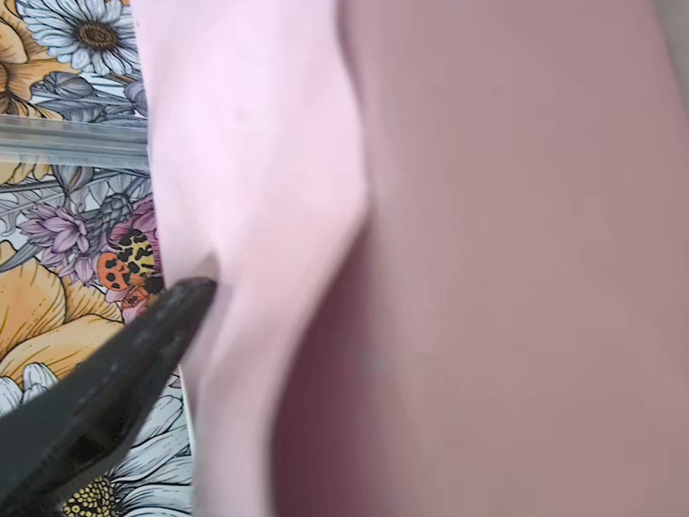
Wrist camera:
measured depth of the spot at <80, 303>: 0.713 m.
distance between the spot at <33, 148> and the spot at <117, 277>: 0.190 m.
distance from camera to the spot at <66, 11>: 0.582 m.
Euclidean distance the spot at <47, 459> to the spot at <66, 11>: 0.592 m.
